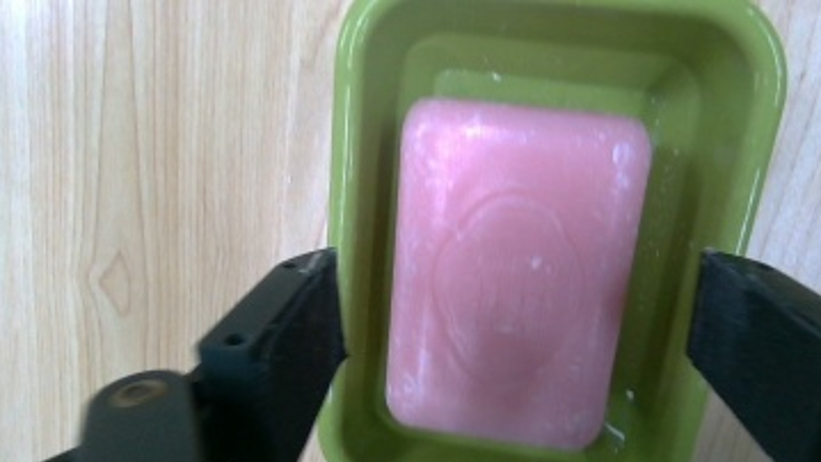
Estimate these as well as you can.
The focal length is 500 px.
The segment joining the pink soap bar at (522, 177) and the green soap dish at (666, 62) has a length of 4.7 cm.
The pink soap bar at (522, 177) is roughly 5.3 cm across.
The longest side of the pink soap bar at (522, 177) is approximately 7.7 cm.
